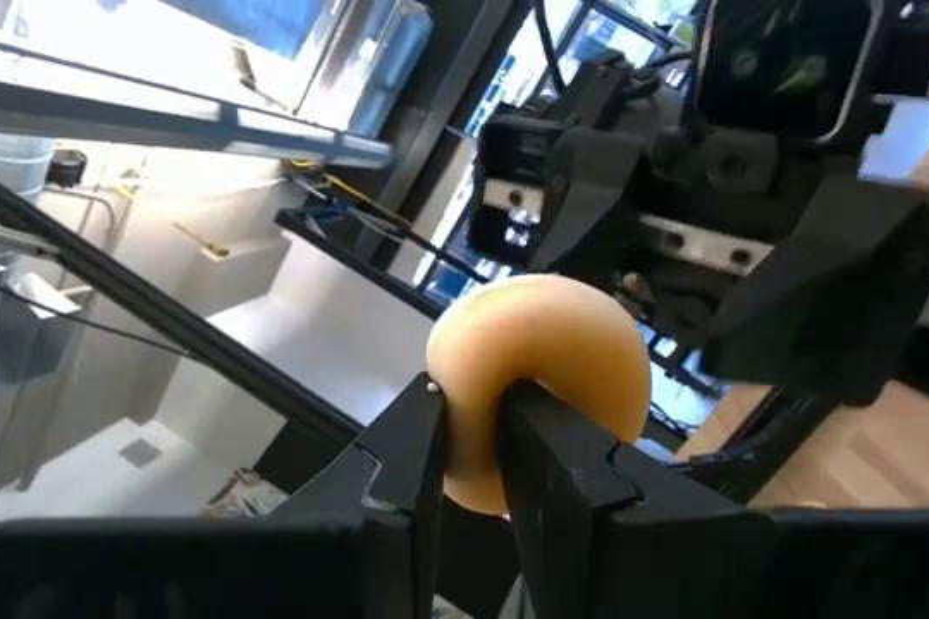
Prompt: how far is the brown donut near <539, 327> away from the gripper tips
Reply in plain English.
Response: Estimated at 20 mm.

